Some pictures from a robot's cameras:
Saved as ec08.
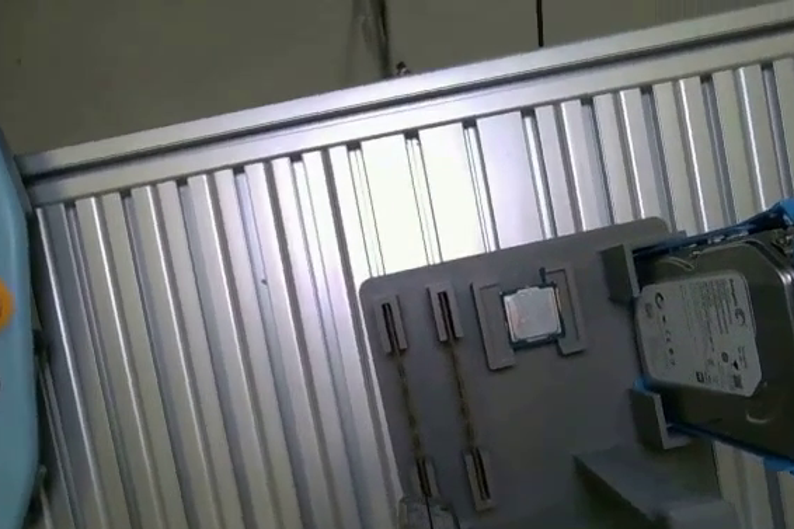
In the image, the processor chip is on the right.
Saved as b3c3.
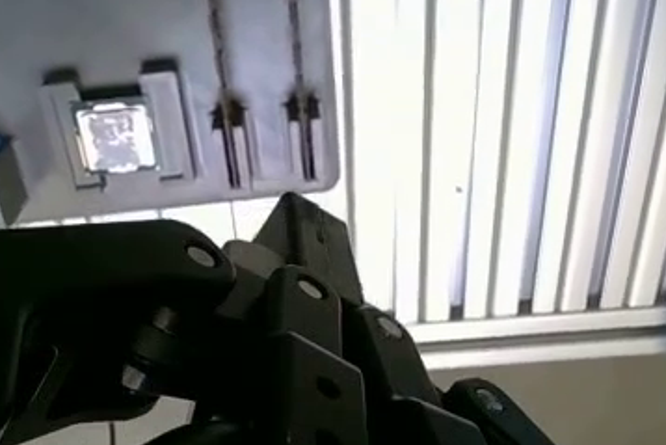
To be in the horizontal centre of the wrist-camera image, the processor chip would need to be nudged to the right.
